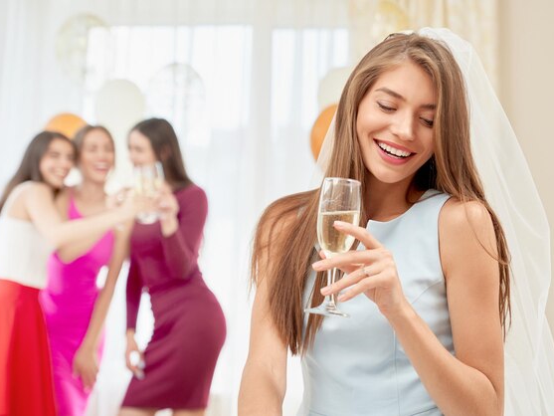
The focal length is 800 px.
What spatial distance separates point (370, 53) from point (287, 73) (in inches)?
113

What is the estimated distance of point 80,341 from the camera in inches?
173

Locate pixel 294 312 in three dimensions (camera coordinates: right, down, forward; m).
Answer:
(0.04, 0.23, 1.79)

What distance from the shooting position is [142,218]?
4.34 metres

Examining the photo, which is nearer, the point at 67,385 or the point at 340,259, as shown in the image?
the point at 340,259

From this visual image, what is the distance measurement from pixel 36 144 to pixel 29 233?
21.3 inches

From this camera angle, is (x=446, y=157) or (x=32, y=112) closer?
(x=446, y=157)

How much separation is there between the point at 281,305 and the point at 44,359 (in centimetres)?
282

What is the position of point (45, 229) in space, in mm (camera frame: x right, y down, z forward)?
(-1235, 114, 4265)

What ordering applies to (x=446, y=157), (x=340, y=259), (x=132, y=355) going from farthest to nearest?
(x=132, y=355) > (x=446, y=157) > (x=340, y=259)

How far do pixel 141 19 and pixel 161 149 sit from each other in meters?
0.85

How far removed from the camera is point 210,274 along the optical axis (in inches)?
181

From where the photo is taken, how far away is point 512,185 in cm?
212

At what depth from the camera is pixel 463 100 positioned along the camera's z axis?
169 cm

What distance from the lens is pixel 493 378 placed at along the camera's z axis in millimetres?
1636

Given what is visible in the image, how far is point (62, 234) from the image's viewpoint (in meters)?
4.30

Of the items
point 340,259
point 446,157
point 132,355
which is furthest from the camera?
point 132,355

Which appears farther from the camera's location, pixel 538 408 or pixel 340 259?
pixel 538 408

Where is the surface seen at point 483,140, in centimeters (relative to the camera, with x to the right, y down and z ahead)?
(55, -18, 210)

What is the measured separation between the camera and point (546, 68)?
4661 millimetres

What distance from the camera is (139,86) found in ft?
15.4

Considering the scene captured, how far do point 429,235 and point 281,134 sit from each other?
294 cm

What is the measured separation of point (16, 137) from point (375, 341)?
3.61m
